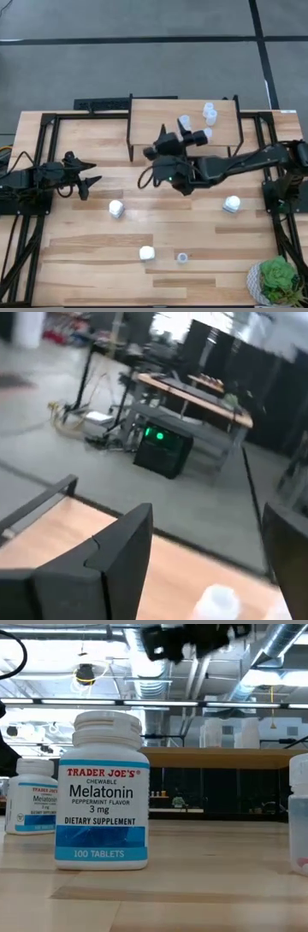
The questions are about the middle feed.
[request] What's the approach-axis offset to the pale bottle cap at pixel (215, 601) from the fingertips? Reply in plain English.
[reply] Ignoring sideways offset, the pale bottle cap at pixel (215, 601) is ahead of the fingertips along the tool axis by 11.0 cm.
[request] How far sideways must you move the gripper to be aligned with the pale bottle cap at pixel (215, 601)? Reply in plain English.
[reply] For the fingers to line up with the pale bottle cap at pixel (215, 601), the hand should shift 2.0 cm right.
